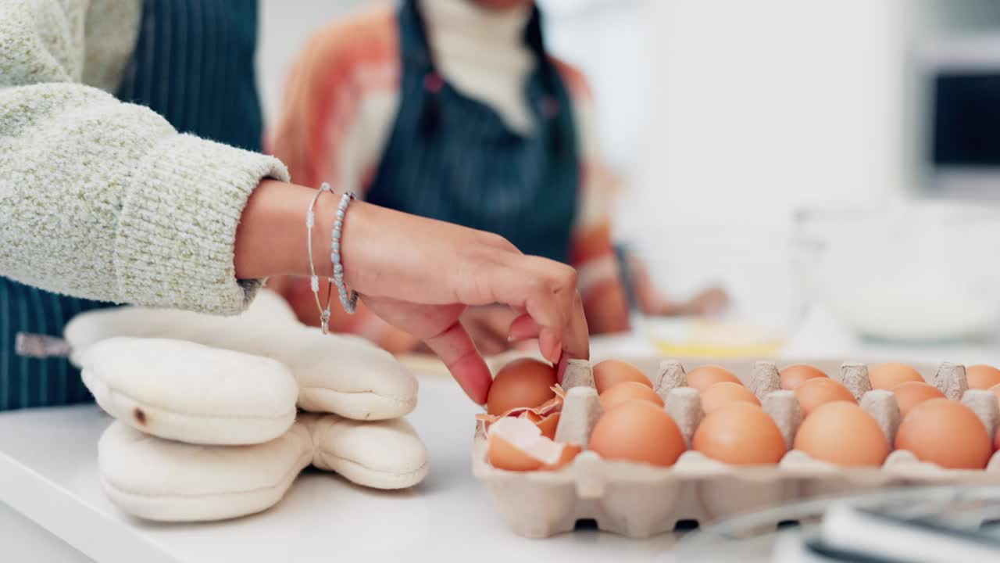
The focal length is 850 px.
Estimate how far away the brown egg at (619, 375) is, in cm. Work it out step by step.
Edge pixels: (595, 385), (650, 380)
Physical span ≈ 4.0 cm
Span in pixels = sqrt((650 - 595)^2 + (385 - 380)^2) = 55 px
Depth = focal length * physical span / span in pixels = 850 * 4.0 / 55 = 61.8 cm
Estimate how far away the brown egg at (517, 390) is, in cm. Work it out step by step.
Edge pixels: (488, 393), (557, 377)
Physical span ≈ 5.0 cm
Span in pixels = sqrt((557 - 488)^2 + (393 - 377)^2) = 71 px
Depth = focal length * physical span / span in pixels = 850 * 5.0 / 71 = 59.9 cm
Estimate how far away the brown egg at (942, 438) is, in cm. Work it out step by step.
Edge pixels: (895, 439), (991, 439)
Physical span ≈ 5.4 cm
Span in pixels = 991 - 895 = 96 px
Depth = focal length * physical span / span in pixels = 850 * 5.4 / 96 = 47.8 cm
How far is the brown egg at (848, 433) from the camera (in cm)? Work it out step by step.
Edge pixels: (794, 445), (890, 445)
Physical span ≈ 5.4 cm
Span in pixels = 890 - 794 = 96 px
Depth = focal length * physical span / span in pixels = 850 * 5.4 / 96 = 47.8 cm
